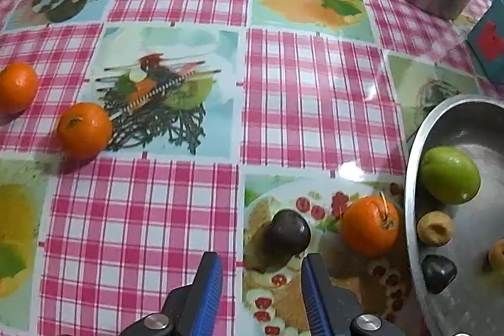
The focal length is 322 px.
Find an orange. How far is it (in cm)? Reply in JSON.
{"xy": [371, 224], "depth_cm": 17.2}
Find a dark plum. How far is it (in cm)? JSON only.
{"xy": [288, 233], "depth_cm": 17.5}
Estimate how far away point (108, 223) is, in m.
0.181
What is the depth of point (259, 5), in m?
0.260
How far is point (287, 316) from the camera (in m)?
0.176
